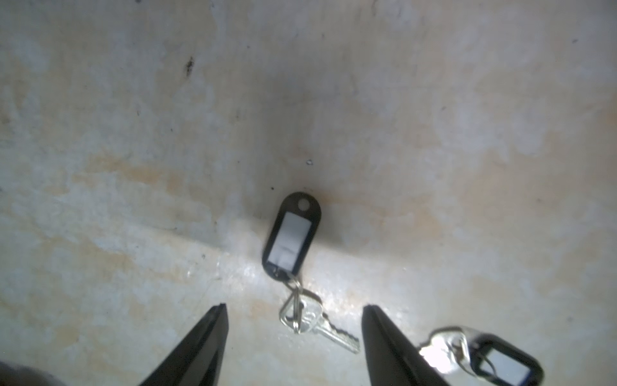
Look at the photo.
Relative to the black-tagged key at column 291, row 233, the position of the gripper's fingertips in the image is lower.
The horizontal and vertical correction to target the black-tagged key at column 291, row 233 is 5 mm left and 17 mm up.
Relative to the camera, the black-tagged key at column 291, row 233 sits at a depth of 117 mm.
